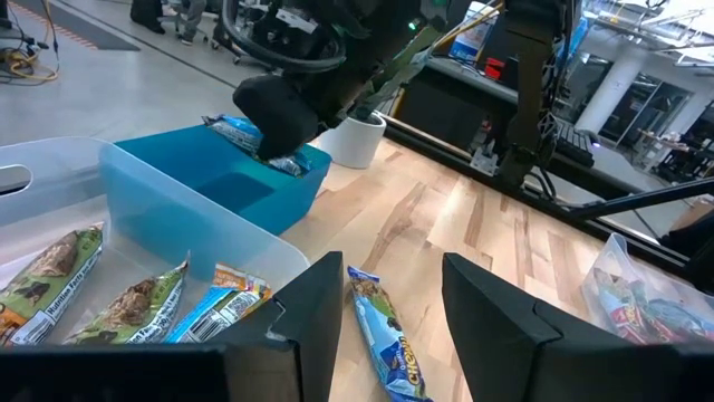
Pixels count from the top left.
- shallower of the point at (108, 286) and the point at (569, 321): The point at (569, 321)
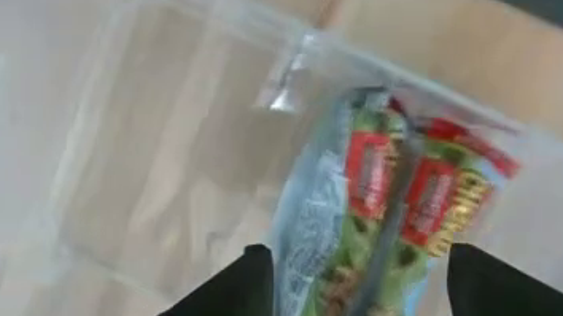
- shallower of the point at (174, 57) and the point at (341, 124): The point at (341, 124)
